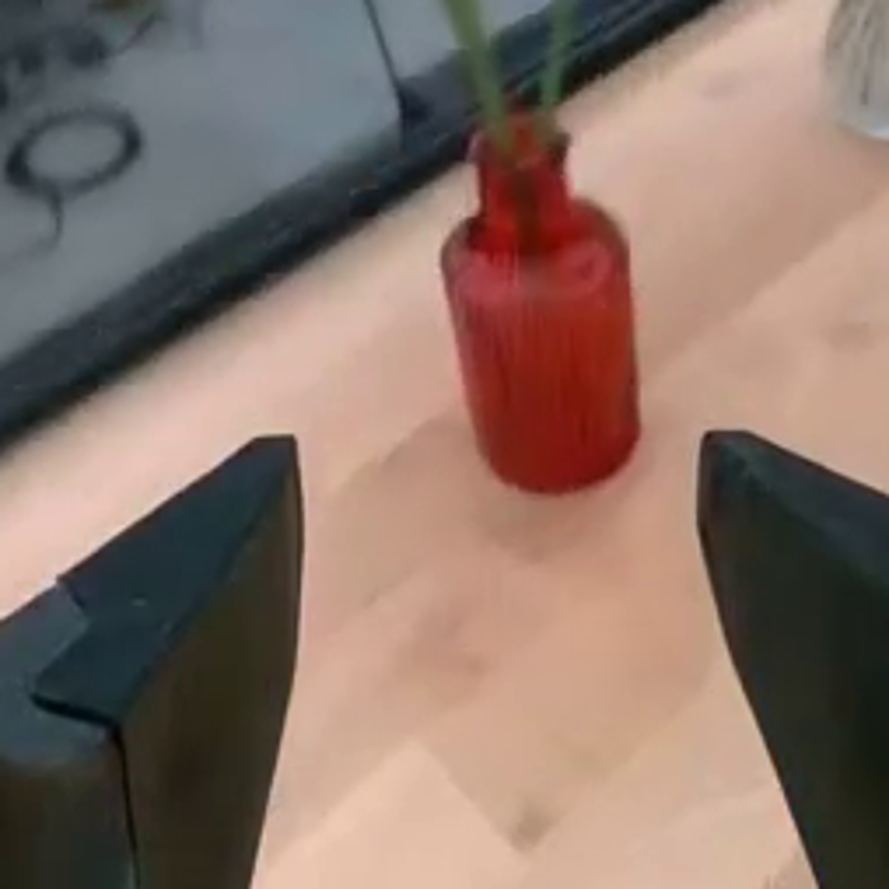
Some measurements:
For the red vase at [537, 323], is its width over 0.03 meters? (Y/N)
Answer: Y
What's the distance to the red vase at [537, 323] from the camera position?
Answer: ~0.339 meters
